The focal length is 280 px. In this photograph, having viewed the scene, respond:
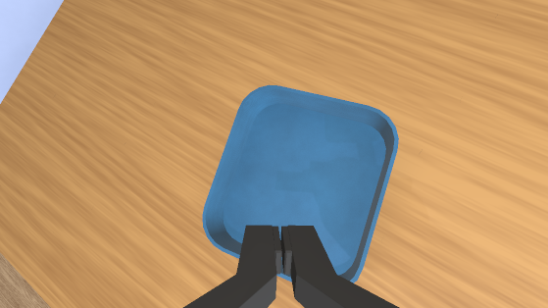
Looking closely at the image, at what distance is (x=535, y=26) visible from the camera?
11.17 inches

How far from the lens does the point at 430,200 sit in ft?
0.904

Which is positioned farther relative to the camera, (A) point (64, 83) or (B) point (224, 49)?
(A) point (64, 83)

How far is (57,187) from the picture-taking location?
14.84 inches

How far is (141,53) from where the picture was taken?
0.386 m

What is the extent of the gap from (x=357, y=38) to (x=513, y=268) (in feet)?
0.873

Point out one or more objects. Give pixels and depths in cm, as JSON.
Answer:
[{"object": "tray", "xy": [303, 173], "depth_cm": 30.4}]

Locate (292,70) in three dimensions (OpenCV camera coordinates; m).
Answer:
(0.022, -0.099, 0.331)

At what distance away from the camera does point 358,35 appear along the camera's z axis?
321 mm

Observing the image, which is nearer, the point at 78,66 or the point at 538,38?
the point at 538,38

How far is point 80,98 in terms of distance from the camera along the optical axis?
0.396 m

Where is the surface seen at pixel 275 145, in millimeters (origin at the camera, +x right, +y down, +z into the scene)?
(2, -9, 316)

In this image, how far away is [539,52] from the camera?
0.915 ft

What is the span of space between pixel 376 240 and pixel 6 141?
1.785ft

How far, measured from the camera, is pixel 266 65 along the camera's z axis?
34.0cm

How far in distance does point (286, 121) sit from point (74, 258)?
1.064 ft

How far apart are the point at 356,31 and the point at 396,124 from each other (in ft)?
0.383

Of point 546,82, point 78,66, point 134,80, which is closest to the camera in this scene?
point 546,82
